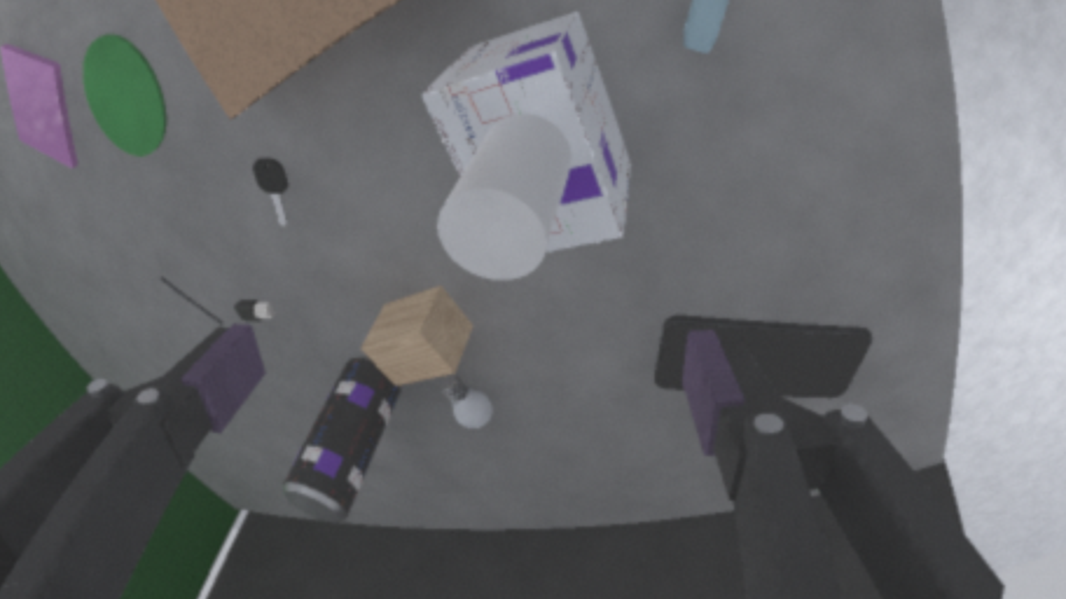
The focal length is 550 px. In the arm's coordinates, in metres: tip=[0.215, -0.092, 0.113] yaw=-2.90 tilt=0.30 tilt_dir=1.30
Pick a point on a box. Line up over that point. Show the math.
Box: at (555, 99)
Going straight down, the gripper lands at: (556, 111)
Offset right in the picture: about 0.000 m
Offset up in the picture: about 0.005 m
Picture right, in the arm's axes = (cos(yaw), sin(yaw)) = (cos(-2.90), sin(-2.90)) = (-0.971, -0.239)
Picture up, in the arm's axes = (-sin(yaw), cos(yaw)) = (0.239, -0.971)
Move = offset right * picture right + offset up * picture up = 0.000 * (-0.971, -0.239) + 0.005 * (0.239, -0.971) = (0.001, -0.005) m
Goal = tip + move = (0.215, -0.092) + (0.001, -0.005) = (0.216, -0.097) m
Length of the move = sqrt(0.001^2 + (-0.005)^2) = 0.005 m
Lined up before the move (within 0.02 m)? 0.005 < 0.02, so yes
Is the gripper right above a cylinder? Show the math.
Cylinder: at (508, 200)
Going straight down, the gripper lands at: (556, 111)
Offset right in the picture: about -0.005 m
Offset up in the picture: about -0.005 m
Picture right, in the arm's axes = (cos(yaw), sin(yaw)) = (cos(-2.90), sin(-2.90)) = (-0.971, -0.239)
Picture up, in the arm's axes = (-sin(yaw), cos(yaw)) = (0.239, -0.971)
Move = offset right * picture right + offset up * picture up = -0.005 * (-0.971, -0.239) + (-0.005) * (0.239, -0.971) = (0.004, 0.006) m
Goal = tip + move = (0.215, -0.092) + (0.004, 0.006) = (0.219, -0.086) m
Length of the move = sqrt(0.004^2 + 0.006^2) = 0.007 m
Lined up (within 0.02 m)? 0.007 < 0.02, so yes
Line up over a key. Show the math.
Key: at (272, 183)
Going straight down, the gripper lands at: (556, 111)
Offset right in the picture: about -0.207 m
Offset up in the picture: about -0.084 m
Picture right, in the arm's axes = (cos(yaw), sin(yaw)) = (cos(-2.90), sin(-2.90)) = (-0.971, -0.239)
Picture up, in the arm's axes = (-sin(yaw), cos(yaw)) = (0.239, -0.971)
Move = offset right * picture right + offset up * picture up = -0.207 * (-0.971, -0.239) + (-0.084) * (0.239, -0.971) = (0.181, 0.131) m
Goal = tip + move = (0.215, -0.092) + (0.181, 0.131) = (0.396, 0.039) m
Length of the move = sqrt(0.181^2 + 0.131^2) = 0.223 m
Lined up before the move (within 0.02 m)? 0.223 >= 0.02, so no
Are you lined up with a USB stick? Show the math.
USB stick: at (709, 3)
Going straight down, the gripper lands at: (556, 111)
Offset right in the picture: about 0.061 m
Offset up in the picture: about 0.033 m
Picture right, in the arm's axes = (cos(yaw), sin(yaw)) = (cos(-2.90), sin(-2.90)) = (-0.971, -0.239)
Picture up, in the arm's axes = (-sin(yaw), cos(yaw)) = (0.239, -0.971)
Move = offset right * picture right + offset up * picture up = 0.061 * (-0.971, -0.239) + 0.033 * (0.239, -0.971) = (-0.051, -0.047) m
Goal = tip + move = (0.215, -0.092) + (-0.051, -0.047) = (0.164, -0.139) m
Length of the move = sqrt((-0.051)^2 + (-0.047)^2) = 0.069 m
Lined up (within 0.02 m)? 0.069 >= 0.02, so no
